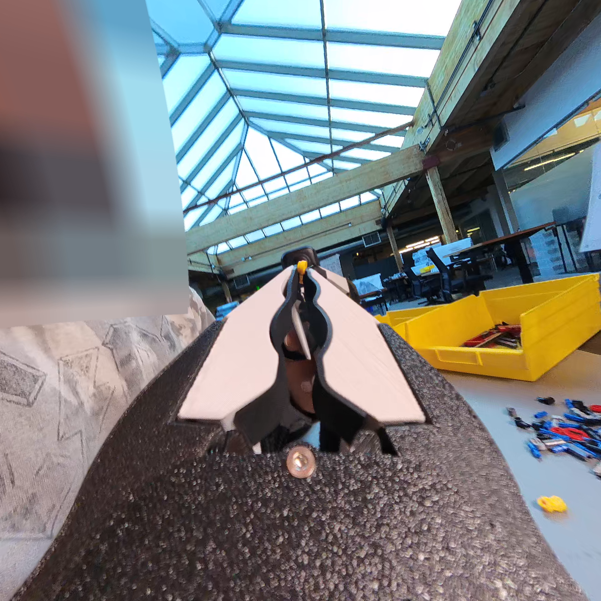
| measured distance the surface at (59, 360) to the surface at (459, 94) | 5.4 meters |
| deeper object, the surface at (571, 527) vs the surface at (577, 178) | The surface at (577, 178) |
| the surface at (242, 339) z-depth | 0.1 meters |
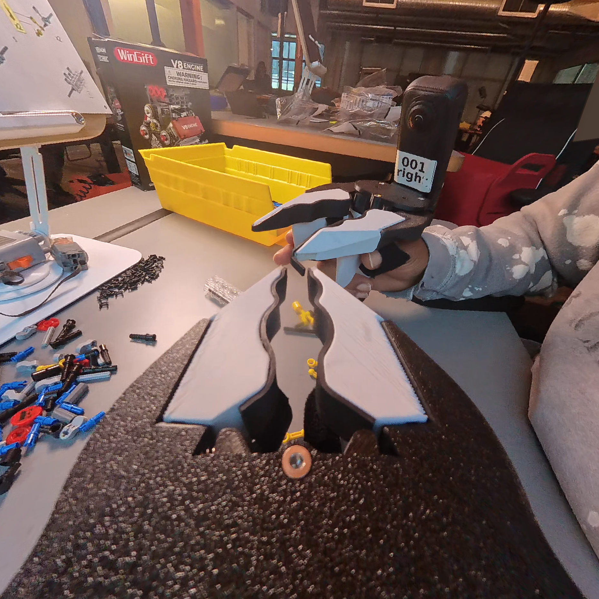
| measured distance the surface at (263, 362) to the surface at (384, 187) | 0.2 meters |
| deeper object, the surface at (373, 425) vs the surface at (384, 187) | The surface at (384, 187) |
| the surface at (527, 247) z-depth | 0.3 meters |
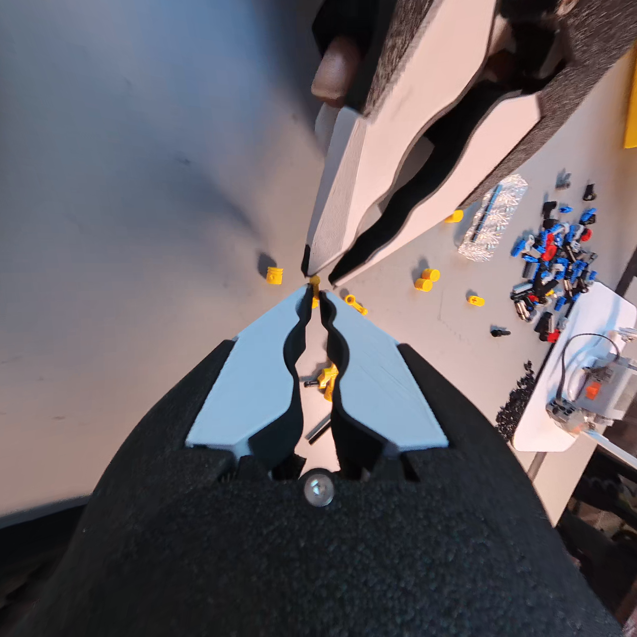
| measured distance the surface at (590, 361) to the surface at (351, 349) | 0.4 meters |
| deeper object, the surface at (424, 118) vs the surface at (594, 532) | The surface at (594, 532) |
